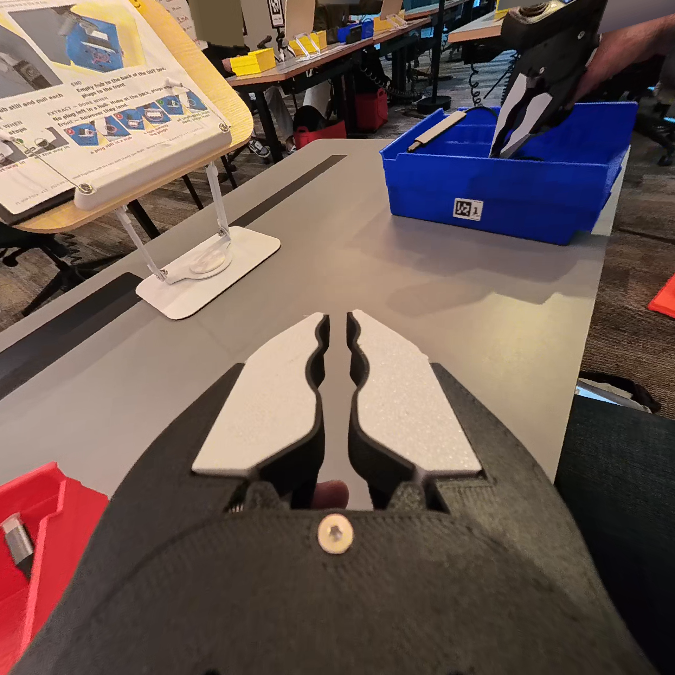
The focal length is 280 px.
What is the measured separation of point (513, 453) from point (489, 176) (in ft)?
1.34

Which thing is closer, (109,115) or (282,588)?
(282,588)

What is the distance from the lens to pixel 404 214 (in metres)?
0.49

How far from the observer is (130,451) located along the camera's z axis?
29.0cm

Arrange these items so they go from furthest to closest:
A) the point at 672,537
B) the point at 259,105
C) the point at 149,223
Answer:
1. the point at 259,105
2. the point at 149,223
3. the point at 672,537

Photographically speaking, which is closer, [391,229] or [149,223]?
[391,229]

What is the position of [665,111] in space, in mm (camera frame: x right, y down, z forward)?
(2282, -1570, 1972)

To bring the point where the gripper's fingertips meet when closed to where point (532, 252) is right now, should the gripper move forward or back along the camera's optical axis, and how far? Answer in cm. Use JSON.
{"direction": "forward", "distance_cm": 23.7}

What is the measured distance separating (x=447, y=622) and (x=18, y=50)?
0.57 m

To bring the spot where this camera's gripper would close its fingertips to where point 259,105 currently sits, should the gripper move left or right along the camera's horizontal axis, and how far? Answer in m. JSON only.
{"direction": "left", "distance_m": 0.601}

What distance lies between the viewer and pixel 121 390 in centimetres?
34.5

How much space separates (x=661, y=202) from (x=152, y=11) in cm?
228.3

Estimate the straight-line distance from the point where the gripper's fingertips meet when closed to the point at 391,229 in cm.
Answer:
38.6

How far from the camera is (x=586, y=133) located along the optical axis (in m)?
0.42

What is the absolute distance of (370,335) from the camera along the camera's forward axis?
10.7 centimetres

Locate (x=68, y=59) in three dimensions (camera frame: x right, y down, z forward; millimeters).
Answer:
(-310, -320, 327)

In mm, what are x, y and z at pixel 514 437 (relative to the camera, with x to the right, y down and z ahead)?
(43, 25, 70)

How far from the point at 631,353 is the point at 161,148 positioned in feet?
4.72

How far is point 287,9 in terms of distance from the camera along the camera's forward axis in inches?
76.76

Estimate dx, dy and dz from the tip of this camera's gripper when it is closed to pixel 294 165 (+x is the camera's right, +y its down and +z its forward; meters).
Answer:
(-0.118, -0.458, 0.627)

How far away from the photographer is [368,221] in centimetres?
50.7

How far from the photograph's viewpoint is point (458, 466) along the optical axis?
0.06 meters

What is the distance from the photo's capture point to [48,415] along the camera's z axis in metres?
0.34

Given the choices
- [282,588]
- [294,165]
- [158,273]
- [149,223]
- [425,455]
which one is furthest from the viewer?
[149,223]

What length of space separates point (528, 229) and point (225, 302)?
44.1cm

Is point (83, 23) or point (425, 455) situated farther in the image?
point (83, 23)

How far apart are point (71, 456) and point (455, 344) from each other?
42.4cm
